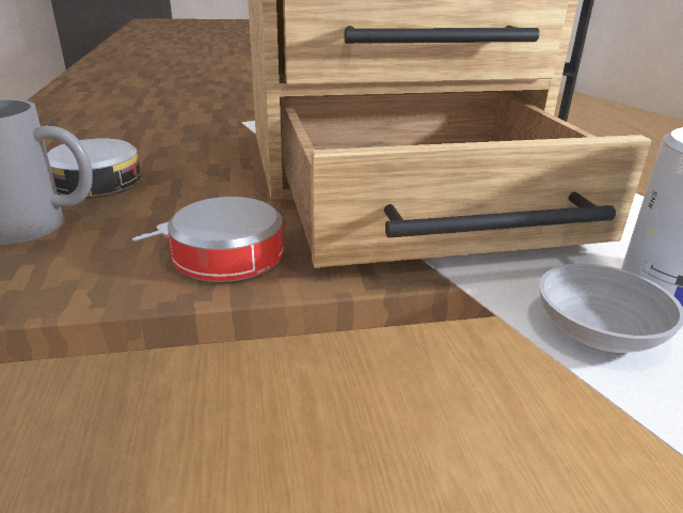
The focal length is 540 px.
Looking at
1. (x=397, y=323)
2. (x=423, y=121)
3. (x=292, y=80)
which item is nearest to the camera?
(x=397, y=323)

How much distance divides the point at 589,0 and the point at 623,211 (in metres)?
1.88

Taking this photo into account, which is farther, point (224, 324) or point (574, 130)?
point (574, 130)

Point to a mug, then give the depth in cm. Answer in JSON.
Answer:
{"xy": [32, 174], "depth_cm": 42.9}

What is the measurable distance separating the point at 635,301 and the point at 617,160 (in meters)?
0.11

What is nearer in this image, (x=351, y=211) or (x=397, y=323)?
(x=351, y=211)

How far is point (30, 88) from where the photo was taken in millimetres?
2481

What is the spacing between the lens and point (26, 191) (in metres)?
0.43

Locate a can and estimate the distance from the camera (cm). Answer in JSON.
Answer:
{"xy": [106, 164], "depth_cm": 50.9}

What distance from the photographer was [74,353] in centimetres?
36.1

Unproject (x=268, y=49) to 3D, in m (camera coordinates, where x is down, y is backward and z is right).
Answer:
(-0.172, -0.454, -0.061)

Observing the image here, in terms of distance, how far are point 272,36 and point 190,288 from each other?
21.9cm

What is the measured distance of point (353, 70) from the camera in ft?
1.52

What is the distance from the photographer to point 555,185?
396 mm

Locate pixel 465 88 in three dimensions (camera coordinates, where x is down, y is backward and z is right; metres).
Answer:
(-0.156, -0.506, 0.116)

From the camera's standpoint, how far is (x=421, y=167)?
366 mm

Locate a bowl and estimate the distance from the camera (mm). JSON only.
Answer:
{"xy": [609, 307], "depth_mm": 365}

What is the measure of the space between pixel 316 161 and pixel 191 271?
0.12 m

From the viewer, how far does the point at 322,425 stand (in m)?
1.21

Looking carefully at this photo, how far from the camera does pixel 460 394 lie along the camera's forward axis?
1305 millimetres
